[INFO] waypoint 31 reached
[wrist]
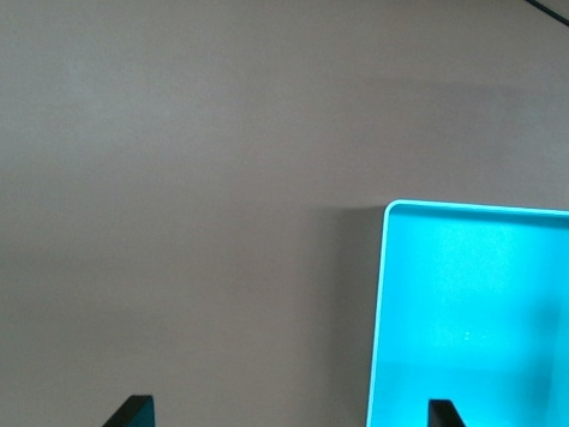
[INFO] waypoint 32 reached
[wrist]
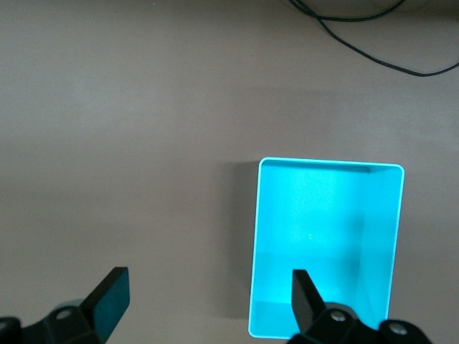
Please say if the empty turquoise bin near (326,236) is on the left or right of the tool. right
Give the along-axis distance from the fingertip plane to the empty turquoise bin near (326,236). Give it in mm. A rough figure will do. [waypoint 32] 379
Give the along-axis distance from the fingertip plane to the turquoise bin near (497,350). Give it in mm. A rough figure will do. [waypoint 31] 371
